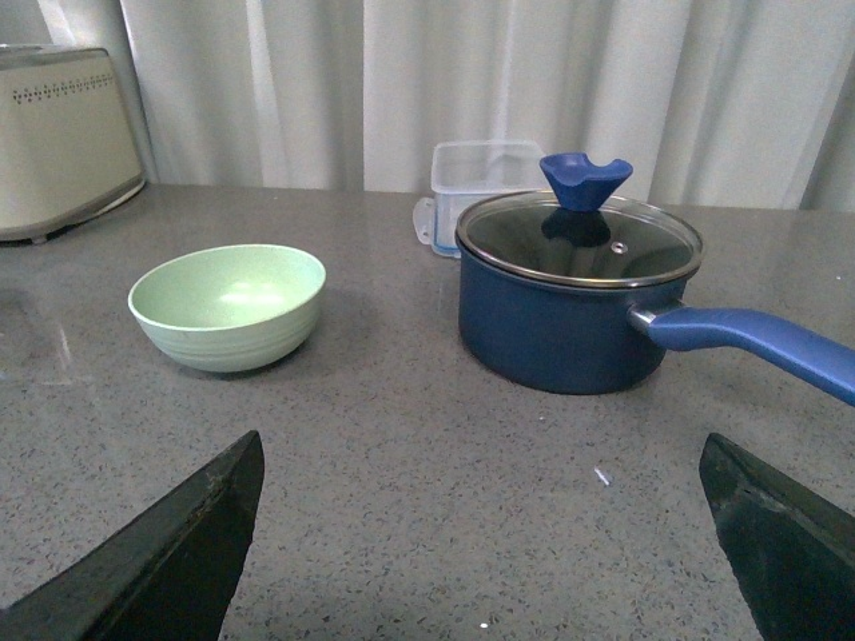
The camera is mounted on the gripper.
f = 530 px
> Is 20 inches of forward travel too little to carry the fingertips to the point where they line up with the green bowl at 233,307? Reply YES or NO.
NO
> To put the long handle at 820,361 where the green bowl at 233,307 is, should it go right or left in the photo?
Left
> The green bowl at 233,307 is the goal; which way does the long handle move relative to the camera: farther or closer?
Farther
